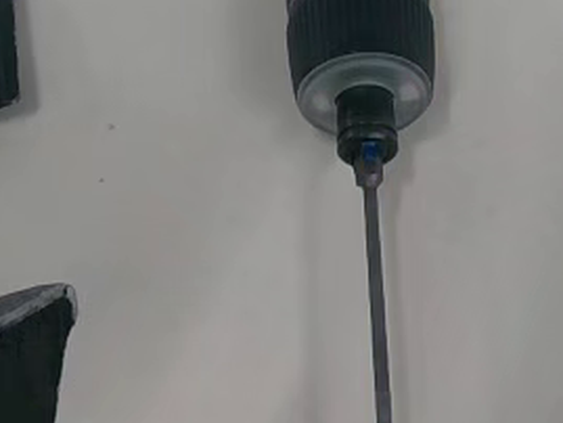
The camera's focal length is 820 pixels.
The depth at the point at [413, 250] is 0.192m.
From where the picture was taken, the point at [5, 19] is about 0.223m away.
The depth of the point at [354, 76] is 0.194m.
The range from the camera to the point at [137, 139] is 0.211m.
The point at [400, 128] has a depth from the camera of 0.205m.
The depth of the point at [400, 116] is 0.202m.
The distance between the lens and the point at [448, 208] is 0.198m.
